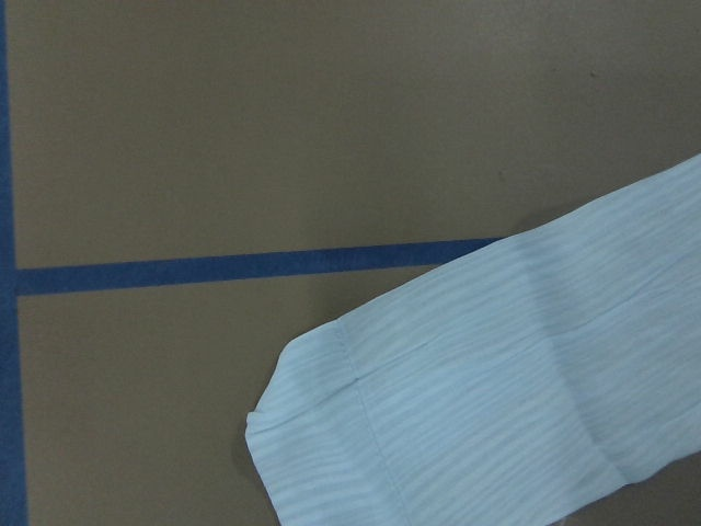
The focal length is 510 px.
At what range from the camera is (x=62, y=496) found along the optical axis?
0.190 metres

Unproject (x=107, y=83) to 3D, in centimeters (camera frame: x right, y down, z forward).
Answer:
(-9.6, -7.2, 20.1)

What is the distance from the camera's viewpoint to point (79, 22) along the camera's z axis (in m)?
0.200

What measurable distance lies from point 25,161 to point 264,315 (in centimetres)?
10.8

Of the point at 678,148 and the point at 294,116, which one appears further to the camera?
the point at 678,148

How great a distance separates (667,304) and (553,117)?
105 millimetres

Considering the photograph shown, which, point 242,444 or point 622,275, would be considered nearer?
point 242,444

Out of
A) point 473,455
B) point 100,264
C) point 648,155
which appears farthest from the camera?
point 648,155

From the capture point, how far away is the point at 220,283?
0.205 metres

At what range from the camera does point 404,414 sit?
21.5 centimetres

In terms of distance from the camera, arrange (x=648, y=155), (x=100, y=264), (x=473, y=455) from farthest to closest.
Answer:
(x=648, y=155)
(x=473, y=455)
(x=100, y=264)

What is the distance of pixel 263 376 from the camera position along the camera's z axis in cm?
20.7

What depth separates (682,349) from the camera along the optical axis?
244mm

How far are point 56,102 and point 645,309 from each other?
0.271 m

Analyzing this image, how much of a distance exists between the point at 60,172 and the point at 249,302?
0.088 meters

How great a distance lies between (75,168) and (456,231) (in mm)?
158

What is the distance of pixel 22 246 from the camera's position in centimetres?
19.2

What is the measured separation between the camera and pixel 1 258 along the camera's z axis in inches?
7.49

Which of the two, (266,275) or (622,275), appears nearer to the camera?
(266,275)

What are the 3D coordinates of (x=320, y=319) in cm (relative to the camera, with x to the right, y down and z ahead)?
(-1.3, 2.2, 21.3)

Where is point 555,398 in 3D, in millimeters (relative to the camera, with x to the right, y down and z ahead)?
(92, 59, 229)

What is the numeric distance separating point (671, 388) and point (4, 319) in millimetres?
290

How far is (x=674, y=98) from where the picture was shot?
25.2 centimetres
